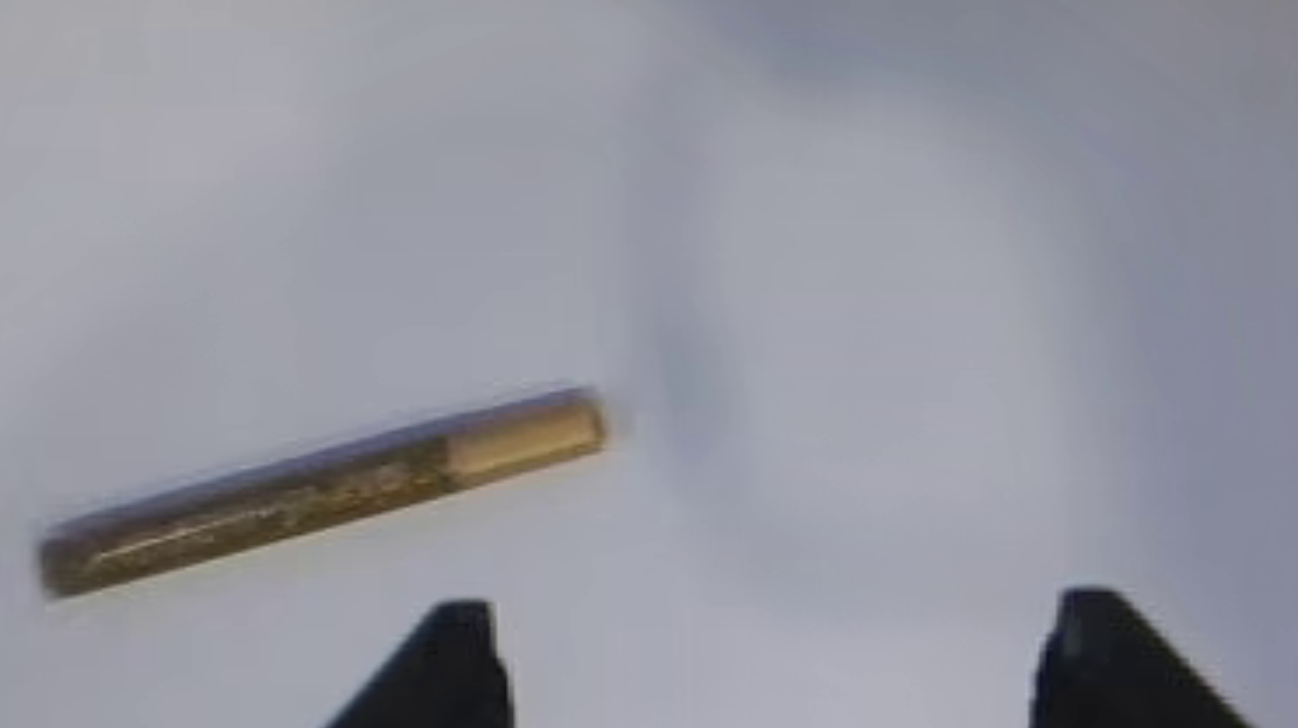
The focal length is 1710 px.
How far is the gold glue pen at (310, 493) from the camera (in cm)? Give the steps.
Physical size ≈ 13.0 cm
Opposite edges: (43, 566), (603, 415)
Size in the image = √((603 - 43)² + (566 - 415)²) = 580 px
Depth = focal length × physical size / size in the image = 1710 × 13.0 / 580 = 38.3 cm
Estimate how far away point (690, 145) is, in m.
0.379
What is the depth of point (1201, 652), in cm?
36.6
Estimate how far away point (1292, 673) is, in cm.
36.4
